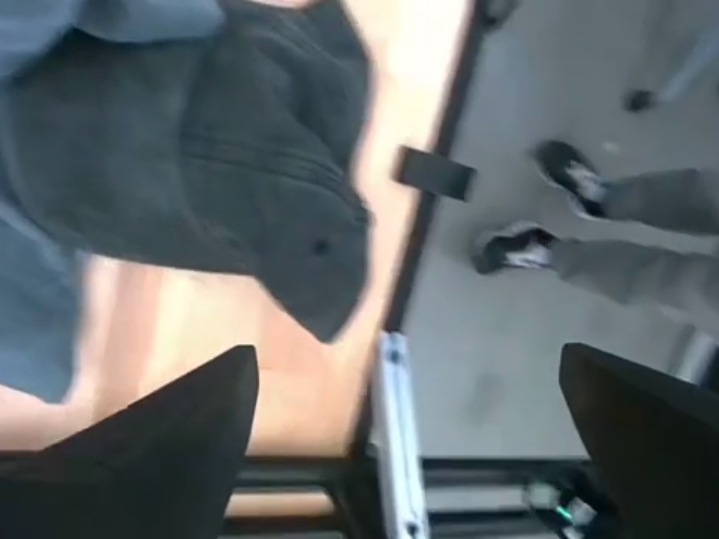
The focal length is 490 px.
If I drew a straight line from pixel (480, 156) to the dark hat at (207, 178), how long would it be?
118.3 centimeters
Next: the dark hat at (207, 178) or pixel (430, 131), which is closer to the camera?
The dark hat at (207, 178)
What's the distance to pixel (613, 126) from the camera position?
144.8 centimeters
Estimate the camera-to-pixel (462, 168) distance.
34.5 centimeters
